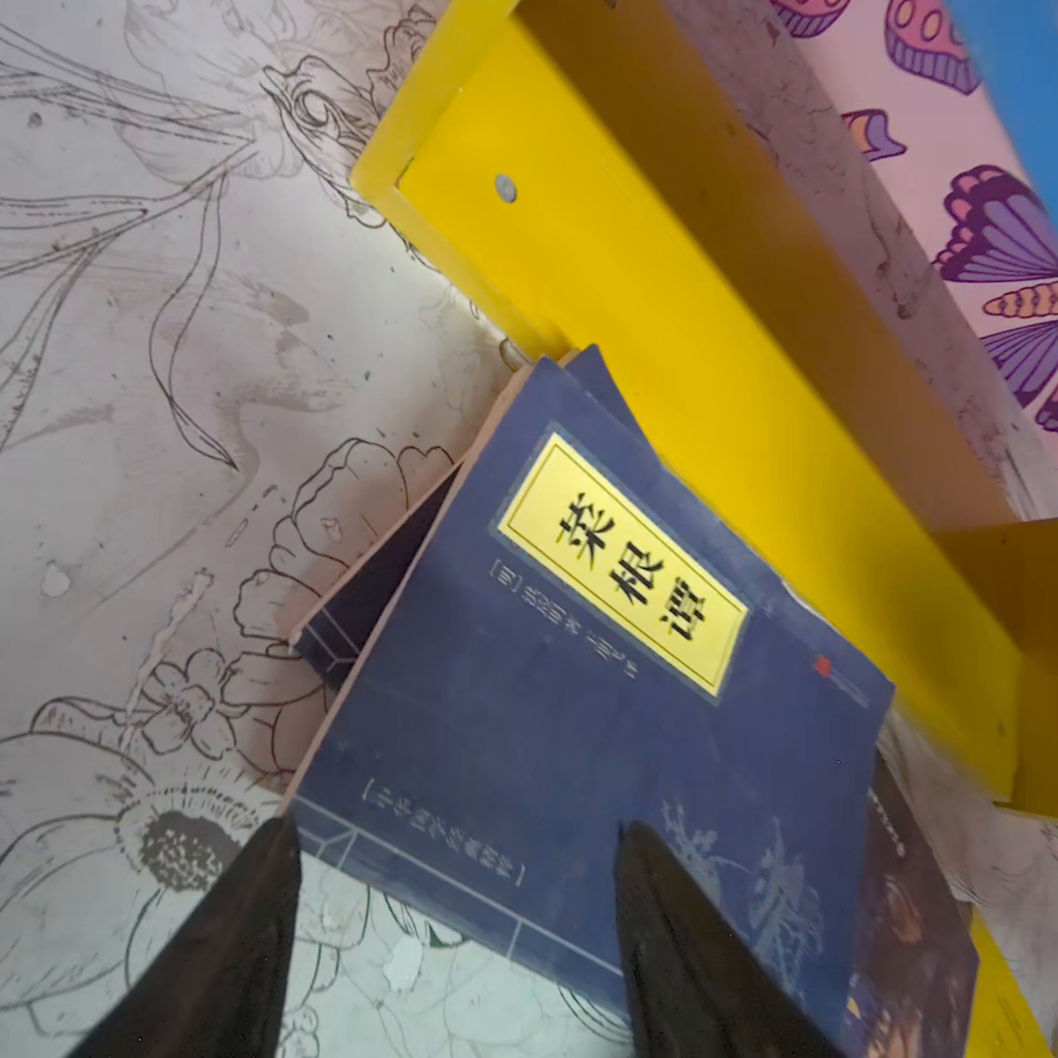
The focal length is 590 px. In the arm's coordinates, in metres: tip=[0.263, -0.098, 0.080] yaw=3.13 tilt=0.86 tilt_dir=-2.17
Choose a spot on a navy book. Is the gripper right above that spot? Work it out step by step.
Navy book: pixel (597, 674)
Spot straight below the gripper: (323, 797)
Error right in the image ≈ 0.076 m
Error up in the image ≈ 0.026 m
Image right, in the arm's axes = (cos(yaw), sin(yaw)) = (cos(3.13), sin(3.13)) = (-1.000, 0.012)
Image up, in the arm's axes = (-sin(yaw), cos(yaw)) = (-0.012, -1.000)
Move = error right * image right + error up * image up = 0.076 * (-1.000, 0.012) + 0.026 * (-0.012, -1.000) = (-0.076, -0.025) m
New position = tip + move = (0.263, -0.098) + (-0.076, -0.025) = (0.187, -0.123) m
Length of the move = sqrt((-0.076)^2 + (-0.025)^2) = 0.080 m
Lined up (within 0.02 m)? 0.080 >= 0.02, so no
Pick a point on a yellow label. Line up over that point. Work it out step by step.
Yellow label: pixel (573, 523)
Spot straight below the gripper: (323, 797)
Error right in the image ≈ 0.063 m
Error up in the image ≈ 0.065 m
Image right, in the arm's axes = (cos(yaw), sin(yaw)) = (cos(3.13), sin(3.13)) = (-1.000, 0.012)
Image up, in the arm's axes = (-sin(yaw), cos(yaw)) = (-0.012, -1.000)
Move = error right * image right + error up * image up = 0.063 * (-1.000, 0.012) + 0.065 * (-0.012, -1.000) = (-0.064, -0.064) m
New position = tip + move = (0.263, -0.098) + (-0.064, -0.064) = (0.199, -0.162) m
Length of the move = sqrt((-0.064)^2 + (-0.064)^2) = 0.091 m
Lined up before moving (within 0.02 m)? 0.091 >= 0.02, so no
